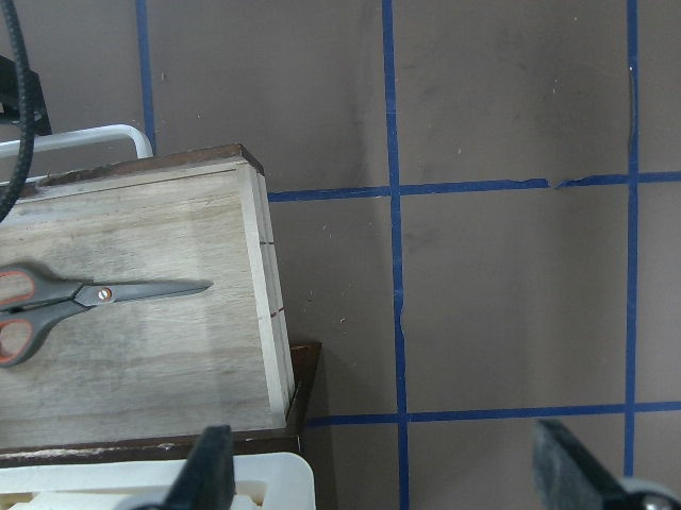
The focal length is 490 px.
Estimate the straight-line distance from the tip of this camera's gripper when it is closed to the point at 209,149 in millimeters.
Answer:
231

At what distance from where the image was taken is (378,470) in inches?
20.73

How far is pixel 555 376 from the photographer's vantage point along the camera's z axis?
51.3 cm

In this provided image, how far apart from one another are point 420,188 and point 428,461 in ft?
0.95

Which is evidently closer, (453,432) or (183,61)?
(183,61)

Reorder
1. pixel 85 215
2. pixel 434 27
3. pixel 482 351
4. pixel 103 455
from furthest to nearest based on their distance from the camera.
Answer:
pixel 482 351 > pixel 434 27 > pixel 85 215 > pixel 103 455

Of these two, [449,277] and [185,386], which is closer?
[185,386]

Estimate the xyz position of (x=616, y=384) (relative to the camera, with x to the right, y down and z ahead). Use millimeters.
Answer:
(286, 133, 512)

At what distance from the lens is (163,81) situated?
49.1 centimetres

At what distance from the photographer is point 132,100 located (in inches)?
19.42

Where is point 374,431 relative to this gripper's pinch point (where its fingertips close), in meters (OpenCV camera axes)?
(0.022, 0.128, 0.362)

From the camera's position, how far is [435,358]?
51.4 cm

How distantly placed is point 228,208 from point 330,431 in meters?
0.27

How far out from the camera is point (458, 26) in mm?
479

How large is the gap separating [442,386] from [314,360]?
0.15 meters

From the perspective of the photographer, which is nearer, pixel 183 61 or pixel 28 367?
pixel 28 367

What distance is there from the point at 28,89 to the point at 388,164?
1.004 feet

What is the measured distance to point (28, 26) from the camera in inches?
19.19

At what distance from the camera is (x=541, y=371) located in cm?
51.3

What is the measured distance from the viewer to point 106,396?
389 millimetres

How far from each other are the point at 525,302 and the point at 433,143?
0.612 feet

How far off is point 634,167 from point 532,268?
0.14 m

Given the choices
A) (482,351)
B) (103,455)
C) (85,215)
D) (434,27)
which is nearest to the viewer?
(103,455)

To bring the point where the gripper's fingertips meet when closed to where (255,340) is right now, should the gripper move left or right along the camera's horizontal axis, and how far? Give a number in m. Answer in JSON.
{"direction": "left", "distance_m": 0.079}

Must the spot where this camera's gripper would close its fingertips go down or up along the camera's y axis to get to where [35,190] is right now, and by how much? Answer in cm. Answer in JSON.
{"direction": "up", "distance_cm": 10.3}

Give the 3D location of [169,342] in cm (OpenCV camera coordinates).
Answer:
(-13.5, 6.7, 38.7)

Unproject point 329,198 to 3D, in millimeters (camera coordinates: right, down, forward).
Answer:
(-13, -59, 499)
